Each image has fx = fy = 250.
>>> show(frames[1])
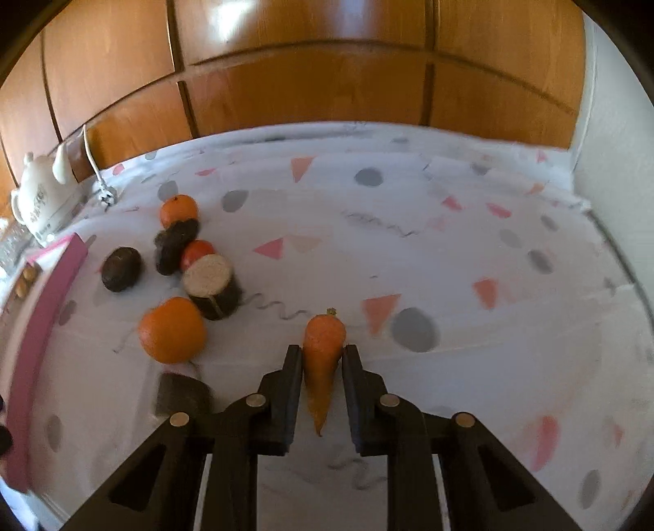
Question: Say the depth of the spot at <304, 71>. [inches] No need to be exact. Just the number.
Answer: 11

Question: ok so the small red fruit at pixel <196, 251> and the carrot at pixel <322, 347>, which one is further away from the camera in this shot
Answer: small red fruit

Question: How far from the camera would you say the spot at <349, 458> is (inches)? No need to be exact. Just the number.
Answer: 4

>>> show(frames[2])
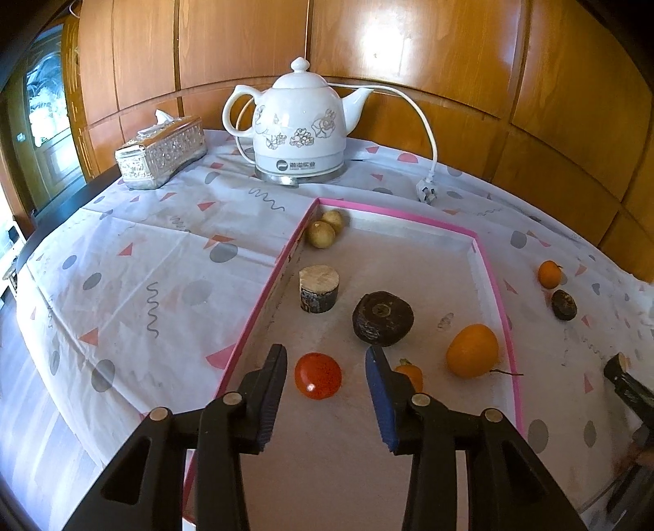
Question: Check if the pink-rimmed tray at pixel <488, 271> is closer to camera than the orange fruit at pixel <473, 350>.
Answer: No.

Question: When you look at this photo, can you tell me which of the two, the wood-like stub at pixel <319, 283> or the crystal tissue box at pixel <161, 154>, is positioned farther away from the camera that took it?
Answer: crystal tissue box

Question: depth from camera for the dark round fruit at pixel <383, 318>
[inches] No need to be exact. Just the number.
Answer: 7

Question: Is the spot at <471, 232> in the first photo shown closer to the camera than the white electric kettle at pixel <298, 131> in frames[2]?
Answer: Yes.

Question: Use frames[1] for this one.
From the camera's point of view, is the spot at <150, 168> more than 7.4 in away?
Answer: Yes.

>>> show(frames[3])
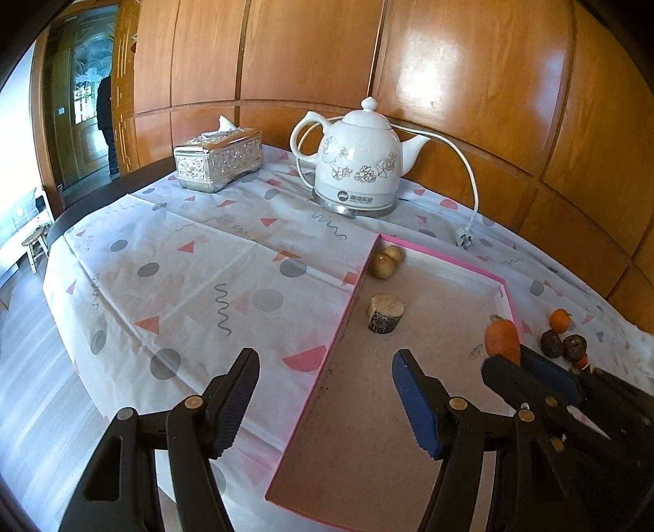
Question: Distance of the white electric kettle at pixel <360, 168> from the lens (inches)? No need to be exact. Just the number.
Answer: 14

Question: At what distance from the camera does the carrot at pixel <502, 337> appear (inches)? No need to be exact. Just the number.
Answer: 4

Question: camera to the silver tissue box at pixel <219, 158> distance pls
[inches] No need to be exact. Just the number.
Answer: 16

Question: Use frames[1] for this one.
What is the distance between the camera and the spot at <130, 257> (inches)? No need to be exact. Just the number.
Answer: 6

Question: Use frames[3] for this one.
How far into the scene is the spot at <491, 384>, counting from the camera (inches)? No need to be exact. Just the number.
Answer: 4

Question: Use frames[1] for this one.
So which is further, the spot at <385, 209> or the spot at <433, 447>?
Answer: spot at <385, 209>

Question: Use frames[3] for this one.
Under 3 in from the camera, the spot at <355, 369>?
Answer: No.

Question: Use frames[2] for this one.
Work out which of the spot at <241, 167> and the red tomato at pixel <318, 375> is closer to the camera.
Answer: red tomato at pixel <318, 375>

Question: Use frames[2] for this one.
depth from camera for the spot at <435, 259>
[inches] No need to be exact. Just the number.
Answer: 10

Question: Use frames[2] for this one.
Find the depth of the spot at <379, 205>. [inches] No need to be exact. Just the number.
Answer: 11

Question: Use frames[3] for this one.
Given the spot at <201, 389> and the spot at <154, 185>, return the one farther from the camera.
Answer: spot at <154, 185>

